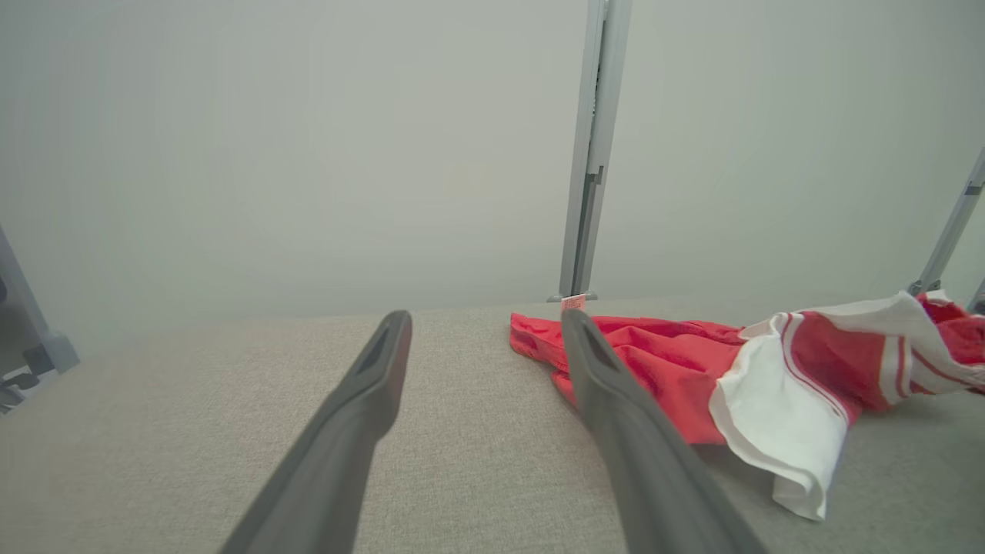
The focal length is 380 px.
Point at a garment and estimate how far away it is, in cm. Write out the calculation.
Position in the image: (764, 387)
Edges: (788, 312), (805, 516)
Size in pixels = sqrt((805 - 788)**2 + (516 - 312)**2) = 205 px
Actual size ~ 13.5 cm
Depth = focal length * actual size / size in pixels = 380 * 13.5 / 205 = 25.0 cm
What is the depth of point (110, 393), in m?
0.30
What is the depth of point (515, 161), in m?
0.66
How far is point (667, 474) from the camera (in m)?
0.06
